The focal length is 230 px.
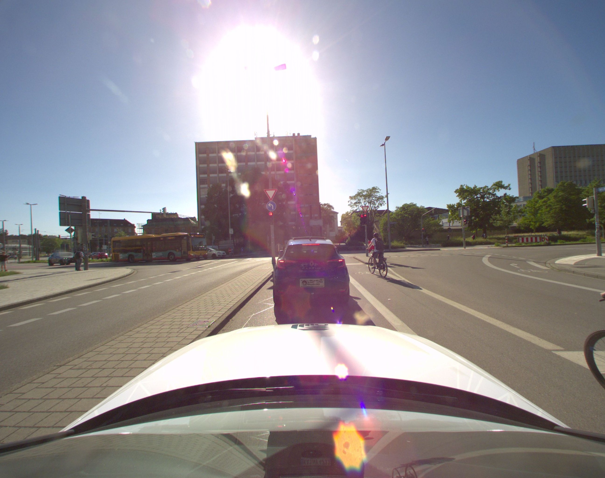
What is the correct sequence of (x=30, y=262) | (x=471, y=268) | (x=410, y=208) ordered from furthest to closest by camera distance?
1. (x=30, y=262)
2. (x=410, y=208)
3. (x=471, y=268)

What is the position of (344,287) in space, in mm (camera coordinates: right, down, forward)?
(824, 1081, 4934)

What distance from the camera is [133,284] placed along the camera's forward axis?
9331 millimetres

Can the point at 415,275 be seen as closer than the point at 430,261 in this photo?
Yes

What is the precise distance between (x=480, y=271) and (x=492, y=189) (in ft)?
164

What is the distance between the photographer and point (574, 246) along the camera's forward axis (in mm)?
18374

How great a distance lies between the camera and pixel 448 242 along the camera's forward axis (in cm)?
3663

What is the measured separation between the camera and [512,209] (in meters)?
42.4

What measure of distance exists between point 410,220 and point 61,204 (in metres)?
44.8

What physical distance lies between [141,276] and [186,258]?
1177 cm

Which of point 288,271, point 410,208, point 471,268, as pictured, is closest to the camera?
point 288,271

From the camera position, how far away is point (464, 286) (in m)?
6.94

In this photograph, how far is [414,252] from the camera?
20.2 meters

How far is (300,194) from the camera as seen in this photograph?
262ft

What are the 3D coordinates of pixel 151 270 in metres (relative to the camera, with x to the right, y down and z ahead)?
(-10.94, 2.26, 15.97)

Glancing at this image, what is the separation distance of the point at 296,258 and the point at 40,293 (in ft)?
32.9

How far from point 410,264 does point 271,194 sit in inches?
355

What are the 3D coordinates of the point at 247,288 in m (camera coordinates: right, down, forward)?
(-1.76, 1.48, 6.71)

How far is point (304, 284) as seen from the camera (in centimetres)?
495

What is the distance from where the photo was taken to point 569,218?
152 feet

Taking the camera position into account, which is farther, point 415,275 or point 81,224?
point 81,224

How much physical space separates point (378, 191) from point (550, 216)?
3647cm

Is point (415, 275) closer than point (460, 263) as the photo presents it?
Yes
